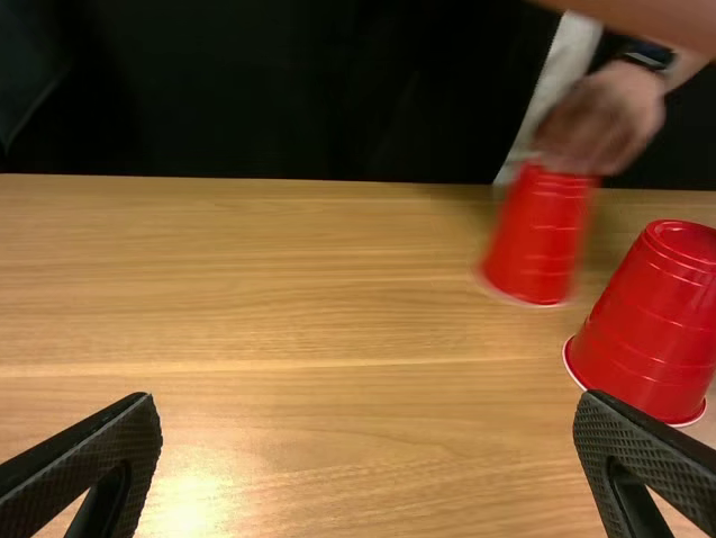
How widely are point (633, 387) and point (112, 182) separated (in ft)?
1.937

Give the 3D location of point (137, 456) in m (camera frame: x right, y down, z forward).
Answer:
(-0.038, 0.032, 0.075)

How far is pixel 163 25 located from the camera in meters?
0.535

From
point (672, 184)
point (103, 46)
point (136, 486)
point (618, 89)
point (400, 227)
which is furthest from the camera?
point (672, 184)

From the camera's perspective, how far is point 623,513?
0.216ft

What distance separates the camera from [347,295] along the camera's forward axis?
0.388m

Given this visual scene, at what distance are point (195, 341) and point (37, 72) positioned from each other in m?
0.472

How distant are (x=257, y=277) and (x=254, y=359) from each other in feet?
0.347

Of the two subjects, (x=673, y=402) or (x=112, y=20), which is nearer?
(x=673, y=402)

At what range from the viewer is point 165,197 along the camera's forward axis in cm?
52.9

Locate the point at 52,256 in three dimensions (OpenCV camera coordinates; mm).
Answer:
(-284, -12, 408)

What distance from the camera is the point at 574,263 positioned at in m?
0.390

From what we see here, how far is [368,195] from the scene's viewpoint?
1.890 feet

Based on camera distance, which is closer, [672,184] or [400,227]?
[400,227]

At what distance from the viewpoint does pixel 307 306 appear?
0.370m

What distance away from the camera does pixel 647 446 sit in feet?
0.206

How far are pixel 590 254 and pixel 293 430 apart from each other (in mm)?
384

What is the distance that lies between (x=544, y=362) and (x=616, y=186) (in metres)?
0.512

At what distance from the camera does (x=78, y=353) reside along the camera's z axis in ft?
1.008

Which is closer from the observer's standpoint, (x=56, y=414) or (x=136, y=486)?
(x=136, y=486)

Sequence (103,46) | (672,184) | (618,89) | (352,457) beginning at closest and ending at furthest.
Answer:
(352,457)
(618,89)
(103,46)
(672,184)

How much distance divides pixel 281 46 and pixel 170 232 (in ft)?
0.913

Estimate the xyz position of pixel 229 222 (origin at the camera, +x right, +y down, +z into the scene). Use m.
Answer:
(-0.142, -0.052, 0.488)
